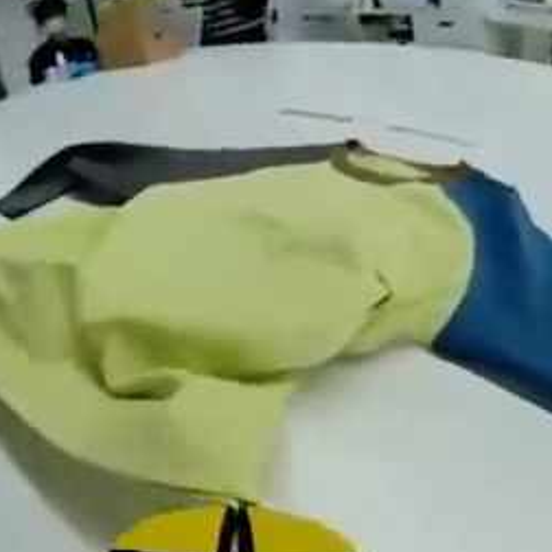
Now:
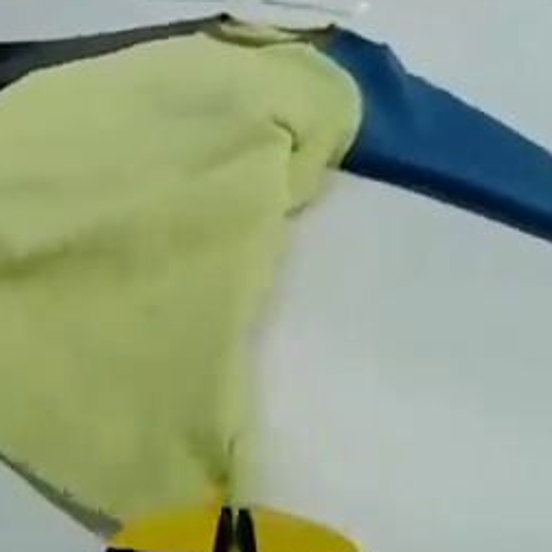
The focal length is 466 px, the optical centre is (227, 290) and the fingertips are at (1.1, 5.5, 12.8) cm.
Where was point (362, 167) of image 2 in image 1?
[454, 348]
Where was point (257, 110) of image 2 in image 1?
[364, 256]
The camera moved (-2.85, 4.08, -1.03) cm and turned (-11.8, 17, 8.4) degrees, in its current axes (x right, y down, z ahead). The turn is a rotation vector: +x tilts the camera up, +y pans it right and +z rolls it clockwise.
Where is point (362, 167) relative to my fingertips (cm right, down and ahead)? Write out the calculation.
In image 1: (454, 348)
Lens distortion: too large to triangulate
Estimated depth ≈ 24.8 cm
Right of the camera ≈ 7.6 cm
Down from the camera ≈ -6.9 cm
From the fingertips = (right, down, depth) - fingertips = (7.6, -6.9, 24.8) - (1.1, 5.5, 12.8) = (6.5, -12.4, 12.0) cm
If I closed now, would that point be between the fingertips? no
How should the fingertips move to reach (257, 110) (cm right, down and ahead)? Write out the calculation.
In image 1: (364, 256)
Lens distortion: too large to triangulate
Estimated depth ≈ 26.9 cm
Right of the camera ≈ 1.8 cm
Down from the camera ≈ -11.0 cm
From the fingertips = (right, down, depth) - fingertips = (1.8, -11.0, 26.9) - (1.1, 5.5, 12.8) = (0.7, -16.5, 14.1) cm
If I closed now, would that point be between the fingertips? no
